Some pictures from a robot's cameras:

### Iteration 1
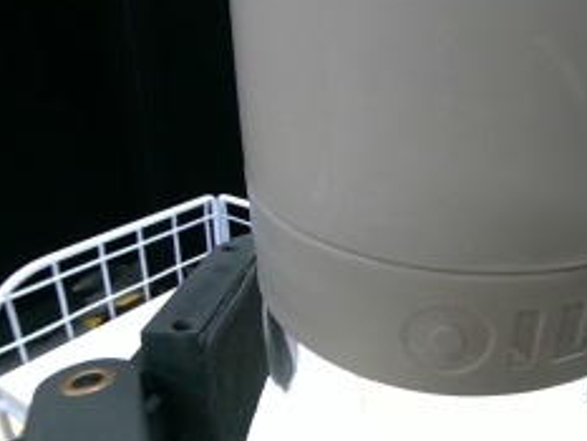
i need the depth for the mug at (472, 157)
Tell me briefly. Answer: Maybe 0.05m.
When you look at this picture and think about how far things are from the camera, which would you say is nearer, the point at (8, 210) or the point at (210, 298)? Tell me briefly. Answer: The point at (210, 298).
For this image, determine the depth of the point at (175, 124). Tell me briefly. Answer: The point at (175, 124) sits about 1.48m away.

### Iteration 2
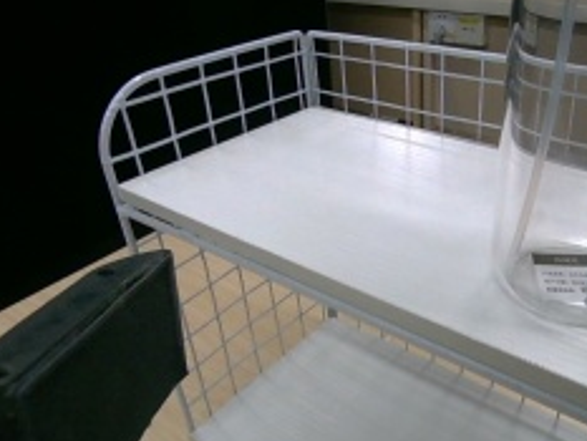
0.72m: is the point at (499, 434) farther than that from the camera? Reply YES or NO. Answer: NO
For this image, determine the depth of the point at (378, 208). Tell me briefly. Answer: Roughly 0.25m.
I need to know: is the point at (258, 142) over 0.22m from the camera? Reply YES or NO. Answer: YES
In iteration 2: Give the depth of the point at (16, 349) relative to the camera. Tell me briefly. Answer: Approximately 0.07m.
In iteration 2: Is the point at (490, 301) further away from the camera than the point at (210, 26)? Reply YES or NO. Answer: NO
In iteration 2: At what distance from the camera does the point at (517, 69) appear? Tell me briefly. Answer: 0.16m, roughly.
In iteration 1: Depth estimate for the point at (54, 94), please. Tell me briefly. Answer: It's 1.39m away.
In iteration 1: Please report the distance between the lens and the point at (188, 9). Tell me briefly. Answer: Around 1.33m.
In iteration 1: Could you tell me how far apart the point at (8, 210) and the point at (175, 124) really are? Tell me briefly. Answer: I'd say 0.42m.
